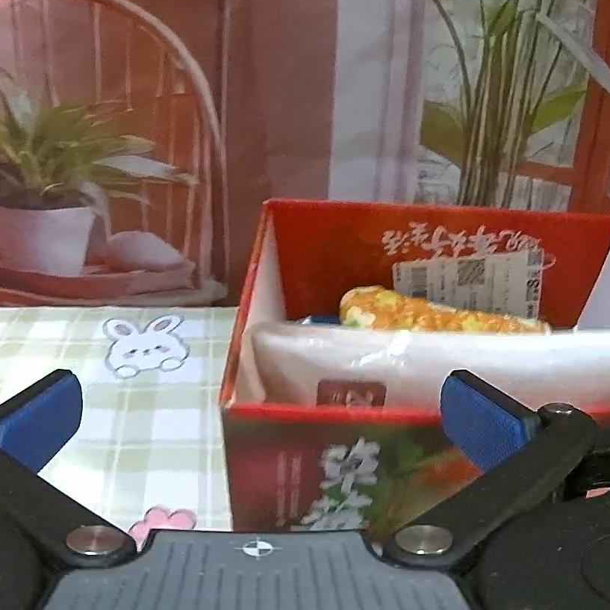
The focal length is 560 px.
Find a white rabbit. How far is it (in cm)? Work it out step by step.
Location: (139, 350)
Opposite edges: (109, 349), (185, 344)
Size in the image = √((185 − 109)² + (349 − 344)²) = 76 px
Actual size ≈ 6.8 cm
Distance from the camera = focal length × actual size ÷ size in the image = 560 × 6.8 ÷ 76 = 50.1 cm
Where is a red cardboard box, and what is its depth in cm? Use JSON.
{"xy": [346, 464], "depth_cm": 24.7}
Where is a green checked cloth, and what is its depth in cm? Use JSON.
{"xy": [147, 448], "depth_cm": 37.4}
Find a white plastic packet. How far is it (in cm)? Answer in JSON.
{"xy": [587, 366], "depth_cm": 22.3}
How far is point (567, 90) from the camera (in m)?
0.52
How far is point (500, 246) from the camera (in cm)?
42.5
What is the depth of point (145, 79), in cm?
53.3
